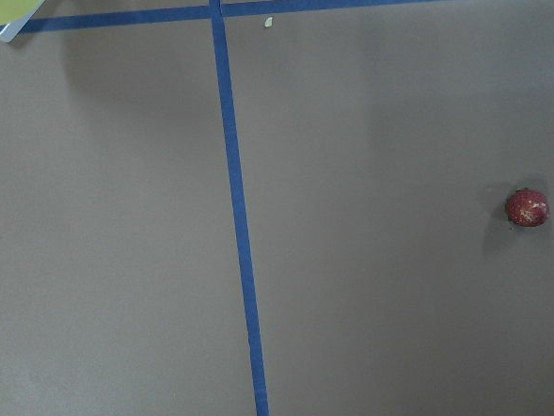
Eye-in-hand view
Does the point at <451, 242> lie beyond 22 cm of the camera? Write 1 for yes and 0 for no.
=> 1
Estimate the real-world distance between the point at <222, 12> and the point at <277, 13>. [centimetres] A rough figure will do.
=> roughly 4 cm
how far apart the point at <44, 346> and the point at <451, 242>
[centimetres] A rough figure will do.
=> About 33 cm, straight-line.
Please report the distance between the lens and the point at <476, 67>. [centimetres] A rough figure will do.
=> The camera is 35 cm from the point at <476, 67>.
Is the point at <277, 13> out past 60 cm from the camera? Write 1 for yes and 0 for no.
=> 0
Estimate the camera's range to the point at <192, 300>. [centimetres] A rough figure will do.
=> Around 34 cm.
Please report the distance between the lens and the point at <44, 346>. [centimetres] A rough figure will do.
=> 33 cm.
